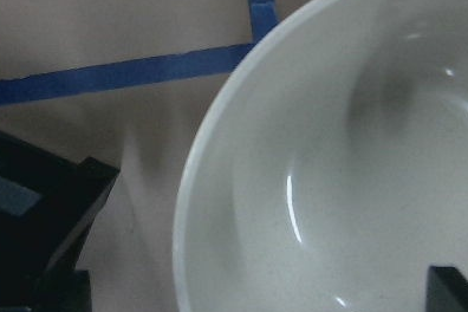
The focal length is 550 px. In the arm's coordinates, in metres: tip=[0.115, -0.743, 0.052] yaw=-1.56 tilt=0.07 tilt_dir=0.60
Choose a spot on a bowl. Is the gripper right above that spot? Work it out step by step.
Bowl: pixel (400, 134)
Spot straight below the gripper: (252, 244)
Error right in the picture ≈ 0.055 m
Error up in the picture ≈ 0.035 m
Picture right, in the arm's axes = (cos(yaw), sin(yaw)) = (cos(-1.56), sin(-1.56)) = (0.011, -1.000)
Picture up, in the arm's axes = (-sin(yaw), cos(yaw)) = (1.000, 0.011)
Move = error right × picture right + error up × picture up = 0.055 × (0.011, -1.000) + 0.035 × (1.000, 0.011) = (0.036, -0.055) m
Goal = tip + move = (0.115, -0.743) + (0.036, -0.055) = (0.151, -0.798) m
Length of the move = √(0.036² + (-0.055)²) = 0.066 m
Lined up (within 0.02 m)? 0.066 ≥ 0.02, so no
